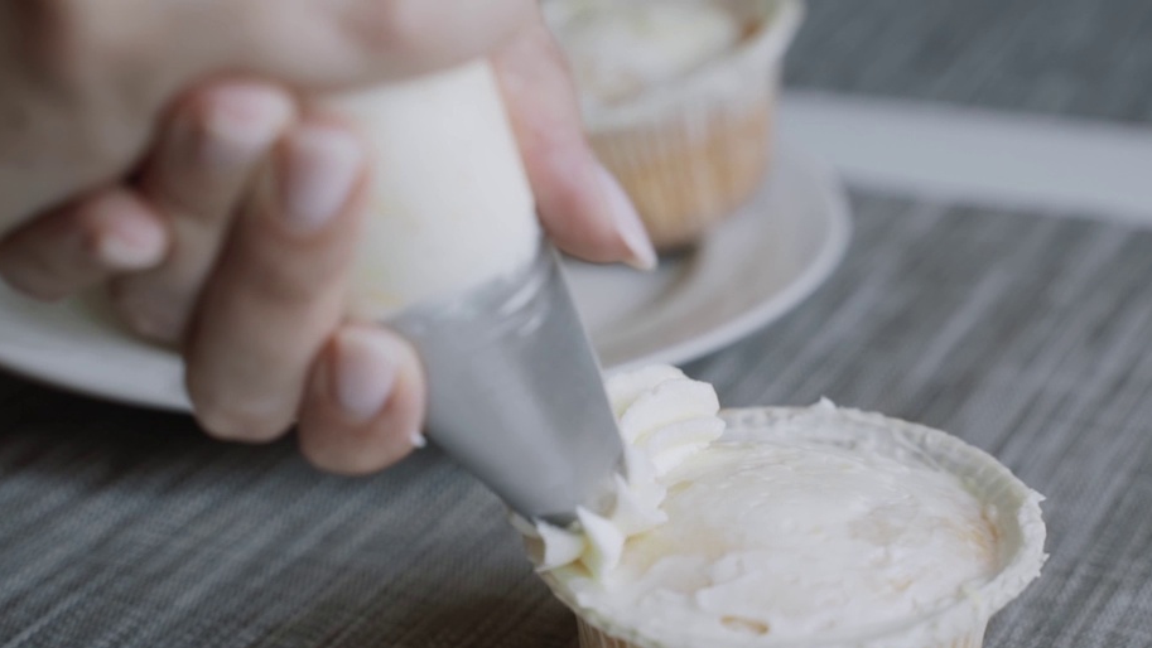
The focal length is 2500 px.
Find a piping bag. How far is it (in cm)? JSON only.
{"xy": [480, 294], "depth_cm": 30.9}
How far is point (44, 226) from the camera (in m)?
0.301
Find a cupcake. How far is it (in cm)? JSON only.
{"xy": [787, 599], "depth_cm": 33.8}
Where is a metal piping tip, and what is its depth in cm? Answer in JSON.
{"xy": [520, 391], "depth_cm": 32.3}
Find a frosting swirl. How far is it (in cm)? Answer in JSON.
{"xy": [651, 458], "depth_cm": 35.9}
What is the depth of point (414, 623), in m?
0.406
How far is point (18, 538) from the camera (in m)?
0.435
